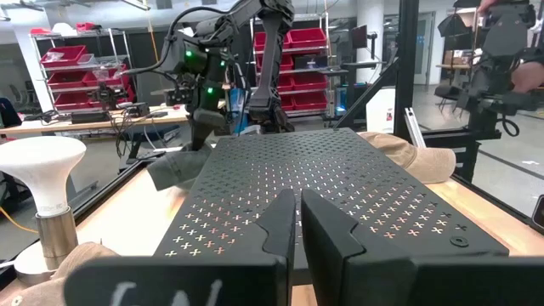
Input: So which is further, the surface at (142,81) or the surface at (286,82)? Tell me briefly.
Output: It would be the surface at (286,82).
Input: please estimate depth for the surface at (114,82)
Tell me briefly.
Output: The camera is 460 centimeters from the surface at (114,82).
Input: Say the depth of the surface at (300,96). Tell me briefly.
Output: Close to 467 centimeters.
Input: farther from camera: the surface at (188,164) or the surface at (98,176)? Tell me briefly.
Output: That would be the surface at (98,176).
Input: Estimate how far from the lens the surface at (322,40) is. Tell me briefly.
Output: Maybe 448 centimeters.
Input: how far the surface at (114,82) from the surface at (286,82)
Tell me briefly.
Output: Looks like 290 centimeters.
